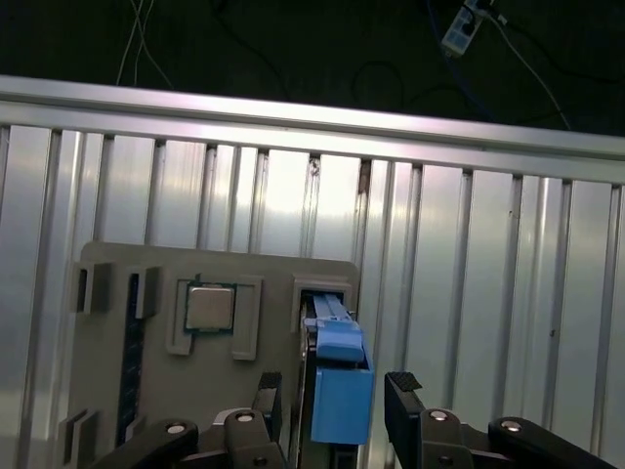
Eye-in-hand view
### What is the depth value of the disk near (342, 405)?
5.4 inches

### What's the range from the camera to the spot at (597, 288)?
11.9 inches

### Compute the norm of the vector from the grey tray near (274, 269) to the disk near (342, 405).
6.3 inches

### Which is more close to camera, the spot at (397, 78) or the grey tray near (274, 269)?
the grey tray near (274, 269)

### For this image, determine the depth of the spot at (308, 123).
11.8 inches

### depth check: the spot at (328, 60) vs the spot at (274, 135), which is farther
the spot at (328, 60)

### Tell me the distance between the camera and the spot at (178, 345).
11.0 inches

